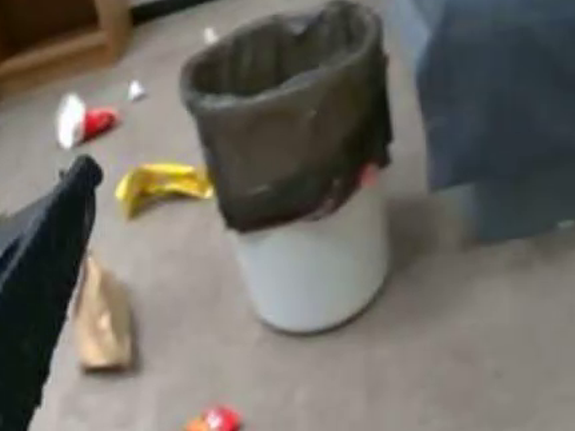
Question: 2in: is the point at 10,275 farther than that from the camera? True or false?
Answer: true

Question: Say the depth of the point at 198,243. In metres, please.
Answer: 1.047m

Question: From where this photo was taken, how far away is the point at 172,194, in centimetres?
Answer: 119.9cm

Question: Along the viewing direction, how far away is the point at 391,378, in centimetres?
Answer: 72.5cm

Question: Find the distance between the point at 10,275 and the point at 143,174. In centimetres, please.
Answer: 110.1cm

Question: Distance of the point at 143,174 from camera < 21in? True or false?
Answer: false

